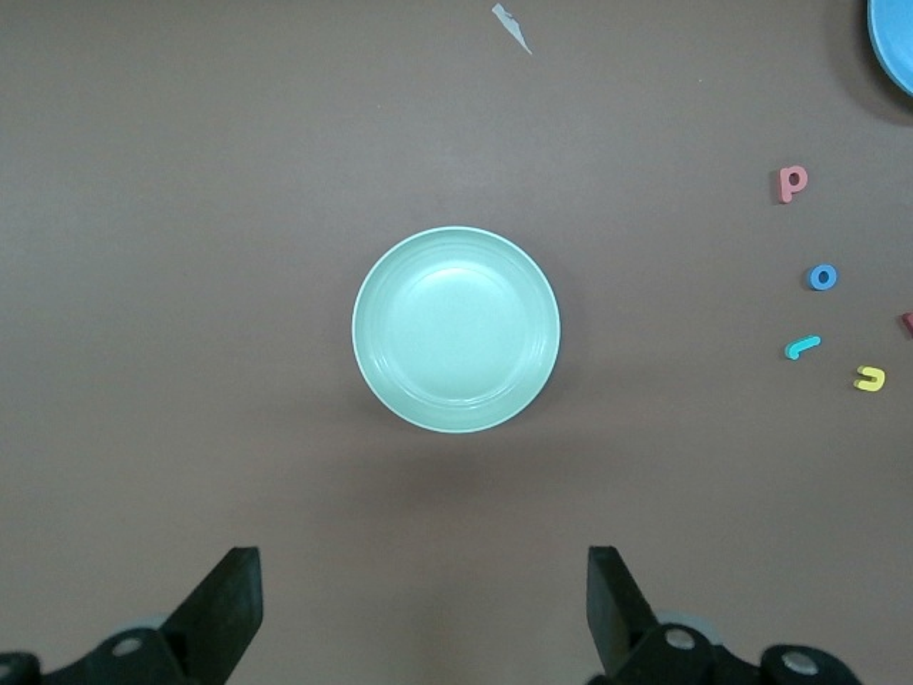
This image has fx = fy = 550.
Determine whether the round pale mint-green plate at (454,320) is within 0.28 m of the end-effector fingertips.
No.
